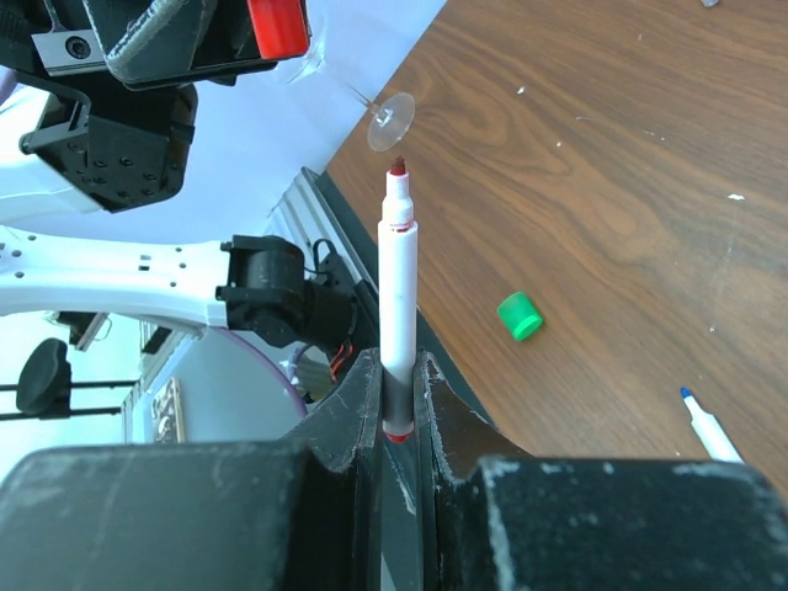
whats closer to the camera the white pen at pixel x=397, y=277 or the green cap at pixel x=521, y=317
the white pen

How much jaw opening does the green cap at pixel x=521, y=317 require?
about 0.027 metres

